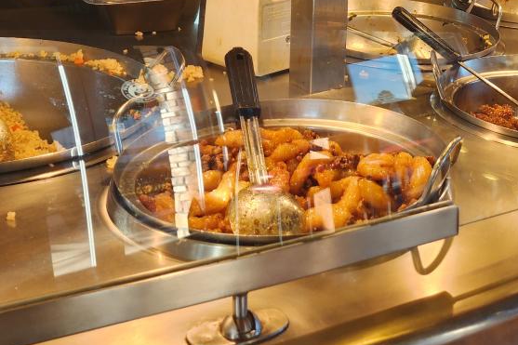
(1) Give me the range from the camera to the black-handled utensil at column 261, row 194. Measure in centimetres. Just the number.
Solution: 150
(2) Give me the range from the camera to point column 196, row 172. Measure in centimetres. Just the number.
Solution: 153
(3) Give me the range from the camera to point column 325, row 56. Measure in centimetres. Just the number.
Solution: 189
